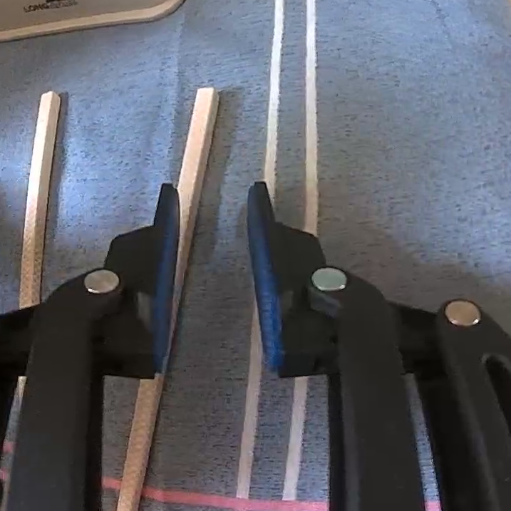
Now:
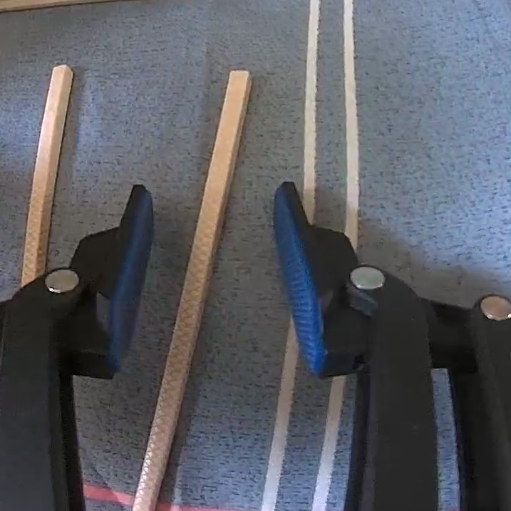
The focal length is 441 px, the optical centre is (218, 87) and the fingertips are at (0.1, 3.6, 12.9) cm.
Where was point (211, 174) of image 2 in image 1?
[181, 185]
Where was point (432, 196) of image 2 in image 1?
[388, 196]
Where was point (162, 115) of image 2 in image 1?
[139, 134]
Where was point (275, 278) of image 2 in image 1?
[239, 278]
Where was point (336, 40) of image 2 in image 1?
[298, 51]
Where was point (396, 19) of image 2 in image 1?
[358, 26]
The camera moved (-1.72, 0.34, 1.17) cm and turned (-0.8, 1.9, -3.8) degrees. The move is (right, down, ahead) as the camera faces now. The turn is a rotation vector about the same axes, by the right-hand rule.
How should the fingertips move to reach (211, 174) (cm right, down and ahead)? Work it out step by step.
In image 1: (181, 185)
Lens distortion: small
Corrected for the turn = (181, 185) rotated by (0.8, -1.9, 3.8) degrees = (160, 176)
Parallax in x = 160 - 211 = -51 px
Pixels from centre = 160 - 218 = -58 px
Depth = (focal length * move right - pixels from centre * move ahead) / parallax = (441 * (-1.72) - (-58) * 1.17) / (-51) = (-758.52 - (-67.86)) / (-51) = -690.66 / (-51) = 13.5 cm
Right of the camera = (x - centre x) * depth / focal length = (211 - 218) * 13.5 / 441 = -0.2 cm
Down from the camera = (y - centre y) * depth / focal length = (174 - 87) * 13.5 / 441 = 2.7 cm
Offset = (right, down, depth) - fingertips = (-0.2, 2.7, 13.5) - (0.1, 3.6, 12.9) = (-0.3, -0.9, 0.6) cm
Would the fingertips close on that exact spot? maybe
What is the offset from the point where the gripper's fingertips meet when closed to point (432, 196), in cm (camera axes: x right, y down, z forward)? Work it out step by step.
In image 1: (388, 196)
Lens distortion: too large to triangulate
Depth by eye ~ 11.5 cm
Right of the camera ~ 6.3 cm
Down from the camera ~ 3.2 cm
Offset = (right, down, depth) - fingertips = (6.3, 3.2, 11.5) - (0.1, 3.6, 12.9) = (6.2, -0.4, -1.4) cm
Would the fingertips close on that exact spot? no
